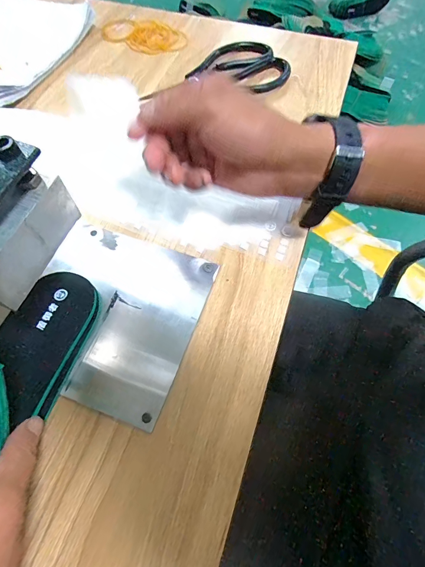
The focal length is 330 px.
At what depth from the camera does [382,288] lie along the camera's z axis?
494 millimetres

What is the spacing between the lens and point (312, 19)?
5.346 feet

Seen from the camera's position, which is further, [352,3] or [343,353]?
[352,3]

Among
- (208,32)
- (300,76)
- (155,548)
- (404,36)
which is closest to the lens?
(155,548)

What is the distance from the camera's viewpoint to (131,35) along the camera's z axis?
1.513 ft

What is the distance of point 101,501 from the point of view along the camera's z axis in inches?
8.40

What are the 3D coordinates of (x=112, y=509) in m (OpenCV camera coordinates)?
(-0.063, 0.142, 0.211)

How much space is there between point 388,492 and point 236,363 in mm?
229

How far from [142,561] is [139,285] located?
18.5 cm

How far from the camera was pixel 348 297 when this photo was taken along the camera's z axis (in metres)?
1.097

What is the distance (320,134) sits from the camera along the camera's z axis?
0.229 m

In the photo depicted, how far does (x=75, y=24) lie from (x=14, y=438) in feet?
1.642

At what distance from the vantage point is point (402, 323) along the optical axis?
453 millimetres

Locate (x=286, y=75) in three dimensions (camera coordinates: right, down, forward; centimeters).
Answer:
(9.1, -25.7, 41.2)

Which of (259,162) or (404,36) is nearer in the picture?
(259,162)

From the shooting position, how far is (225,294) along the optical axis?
28.0 centimetres

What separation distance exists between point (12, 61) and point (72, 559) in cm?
53.2

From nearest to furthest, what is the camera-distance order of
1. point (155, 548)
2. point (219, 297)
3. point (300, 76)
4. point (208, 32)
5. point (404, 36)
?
point (155, 548)
point (219, 297)
point (300, 76)
point (208, 32)
point (404, 36)

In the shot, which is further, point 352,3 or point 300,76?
point 352,3

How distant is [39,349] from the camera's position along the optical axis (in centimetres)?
24.9

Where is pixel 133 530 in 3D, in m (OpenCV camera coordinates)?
(-0.049, 0.152, 0.207)

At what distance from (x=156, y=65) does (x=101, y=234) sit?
0.883 ft

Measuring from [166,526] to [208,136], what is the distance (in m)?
0.253
